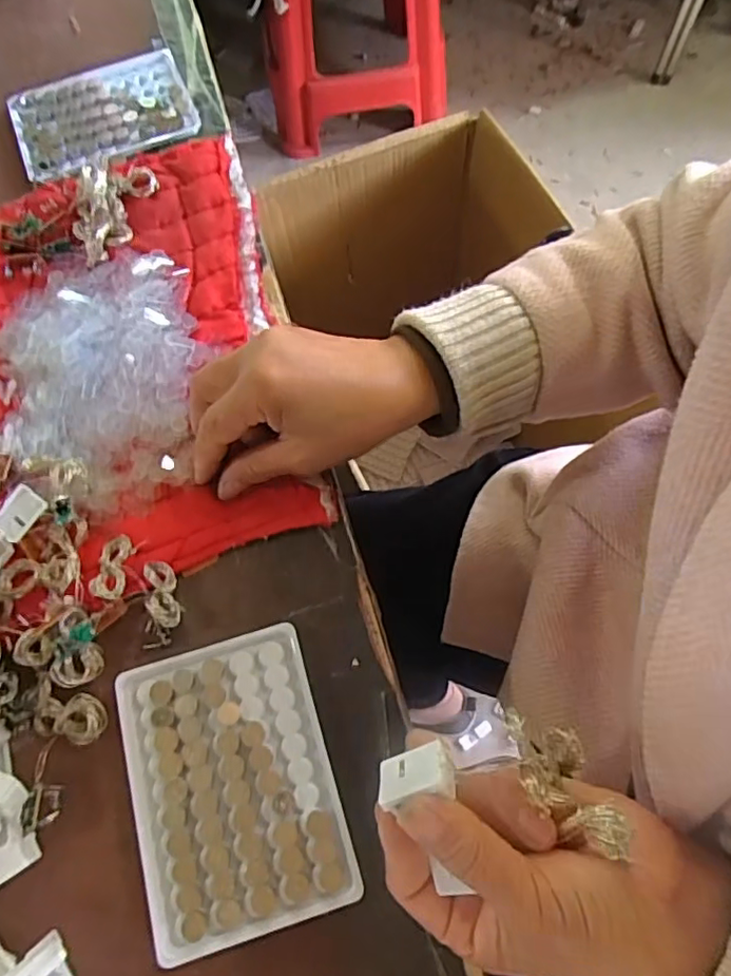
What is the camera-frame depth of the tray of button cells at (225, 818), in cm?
29.8
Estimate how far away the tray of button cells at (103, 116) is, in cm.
46.9
